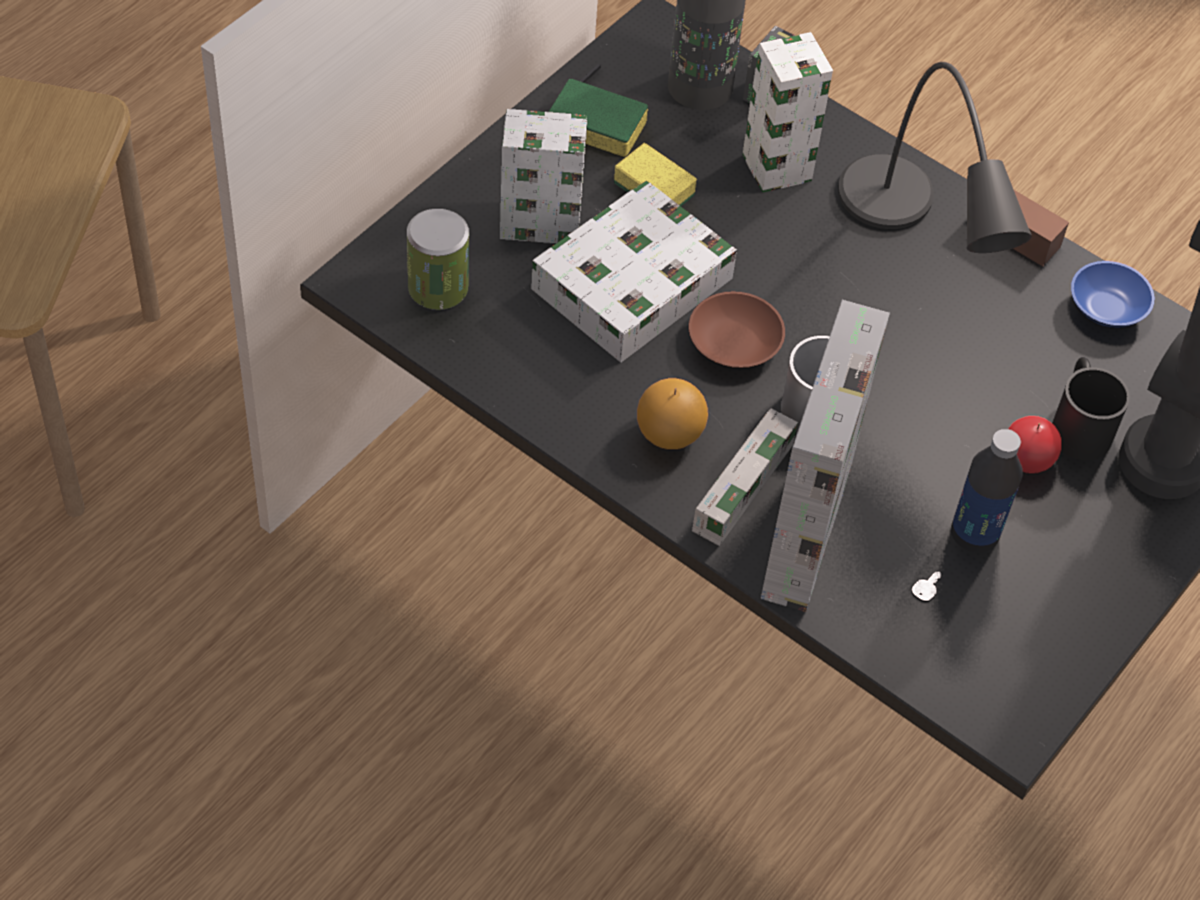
The camera's distance to the point at x=171, y=508 comes out to 3.32 metres.
Measured in 3D, the distance from the can near x=437, y=259 to the bowl near x=1112, y=294 is 0.85 metres.
The box near x=744, y=477 and the point at x=500, y=450 are 0.91 metres apart.
The camera is separated from the can near x=437, y=259 by 2.66 metres.
The z-distance from the camera to the box near x=744, y=477 is 2.56 metres.
